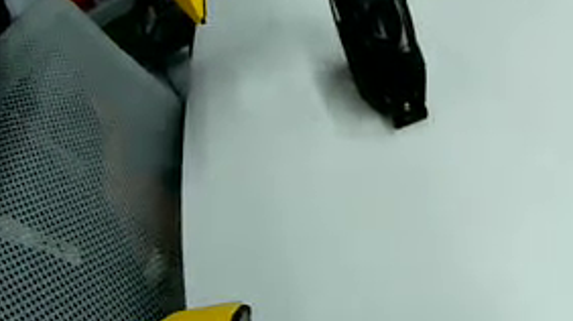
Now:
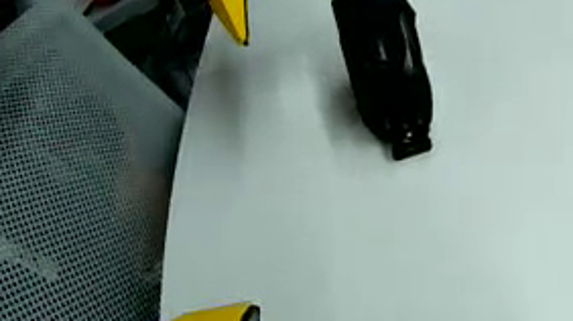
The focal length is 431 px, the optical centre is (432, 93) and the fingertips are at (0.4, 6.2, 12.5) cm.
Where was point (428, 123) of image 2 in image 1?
[423, 98]
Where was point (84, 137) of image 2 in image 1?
[92, 128]
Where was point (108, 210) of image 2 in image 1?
[121, 199]
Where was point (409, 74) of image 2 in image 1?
[405, 51]
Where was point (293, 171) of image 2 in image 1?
[299, 150]
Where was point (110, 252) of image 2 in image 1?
[125, 242]
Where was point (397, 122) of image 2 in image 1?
[395, 96]
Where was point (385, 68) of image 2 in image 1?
[383, 45]
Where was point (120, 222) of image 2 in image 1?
[134, 212]
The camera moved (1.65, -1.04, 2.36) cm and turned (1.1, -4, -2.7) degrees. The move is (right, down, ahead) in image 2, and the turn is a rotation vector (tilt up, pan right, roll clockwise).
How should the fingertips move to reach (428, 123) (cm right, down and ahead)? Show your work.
Same point in image 1: (423, 98)
Lens distortion: small
Without the rotation = (423, 98) rotated by (-1.1, 4, 2.7) degrees = (453, 107)
Disparity in x = 453 − 428 = 25 px
Pixels from centre = 453 − 432 = 21 px
Depth = (focal length × move right − pixels from centre × move ahead) ÷ disparity = (431 × 1.65 − 21 × 2.36) ÷ 25 = (711.15 − 49.56) ÷ 25 = 661.59 ÷ 25 = 26.5 cm
Right of the camera = (x − centre x) × depth ÷ focal length = (428 − 432) × 26.5 ÷ 431 = -0.2 cm
Down from the camera = (y − centre y) × depth ÷ focal length = (123 − 93) × 26.5 ÷ 431 = 1.8 cm
From the fingertips = (right, down, depth) − fingertips = (-0.2, 1.8, 26.5) − (0.4, 6.2, 12.5) = (-0.6, -4.4, 14.0) cm
Between the fingers? no
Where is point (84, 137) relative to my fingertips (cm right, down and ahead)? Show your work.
Same point in image 1: (92, 128)
Lens distortion: too large to triangulate
Depth by eye ≈ 21.7 cm
Right of the camera ≈ -23.2 cm
Down from the camera ≈ 2.9 cm
From the fingertips = (right, down, depth) − fingertips = (-23.2, 2.9, 21.7) − (0.4, 6.2, 12.5) = (-23.6, -3.3, 9.2) cm
Between the fingers? no
